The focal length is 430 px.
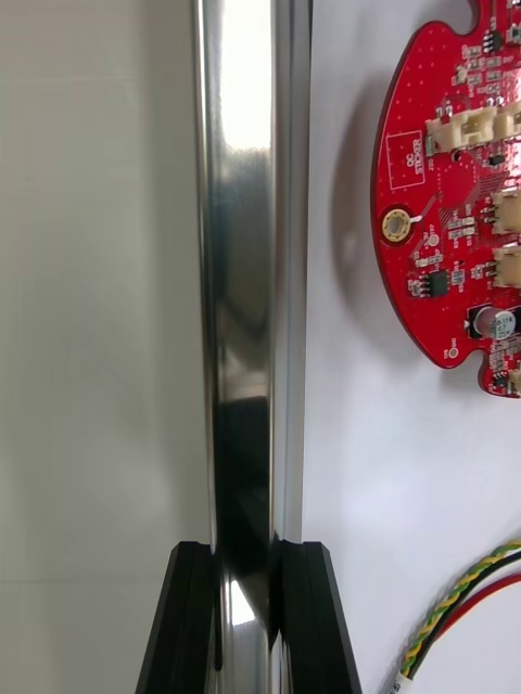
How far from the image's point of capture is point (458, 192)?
0.094 meters

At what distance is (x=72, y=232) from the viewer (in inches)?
3.86

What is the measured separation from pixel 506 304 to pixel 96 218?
99 millimetres

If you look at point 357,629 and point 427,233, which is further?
point 357,629

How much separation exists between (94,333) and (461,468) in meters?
0.106

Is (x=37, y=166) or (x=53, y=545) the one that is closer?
(x=37, y=166)

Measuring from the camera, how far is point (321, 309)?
106 millimetres

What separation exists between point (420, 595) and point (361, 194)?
12.3 cm

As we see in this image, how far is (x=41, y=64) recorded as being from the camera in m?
0.088

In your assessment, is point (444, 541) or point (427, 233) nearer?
point (427, 233)

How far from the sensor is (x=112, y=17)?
0.087m

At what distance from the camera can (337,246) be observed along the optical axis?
0.104 meters

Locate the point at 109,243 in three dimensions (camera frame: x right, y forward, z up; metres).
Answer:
(-0.033, 0.099, 0.024)

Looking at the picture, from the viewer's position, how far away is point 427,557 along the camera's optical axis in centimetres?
13.0

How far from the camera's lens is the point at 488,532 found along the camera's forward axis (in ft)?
0.422

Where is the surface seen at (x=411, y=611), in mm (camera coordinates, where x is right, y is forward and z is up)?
(52, 136, -85)

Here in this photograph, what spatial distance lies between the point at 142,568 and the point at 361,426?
7.7 cm

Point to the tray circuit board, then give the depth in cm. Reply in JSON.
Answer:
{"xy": [457, 218], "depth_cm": 9.6}
